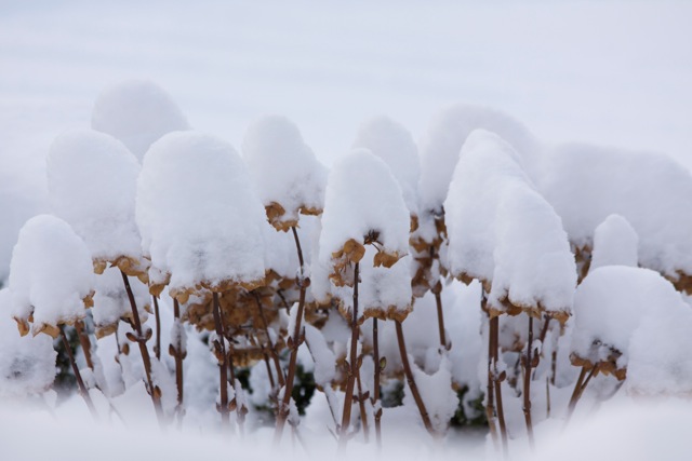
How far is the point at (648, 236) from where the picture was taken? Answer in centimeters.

Looks like 158.9 cm.

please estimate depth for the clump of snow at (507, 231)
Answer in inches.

It's about 46.9 in away.

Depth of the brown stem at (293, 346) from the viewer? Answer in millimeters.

About 1347 mm from the camera.

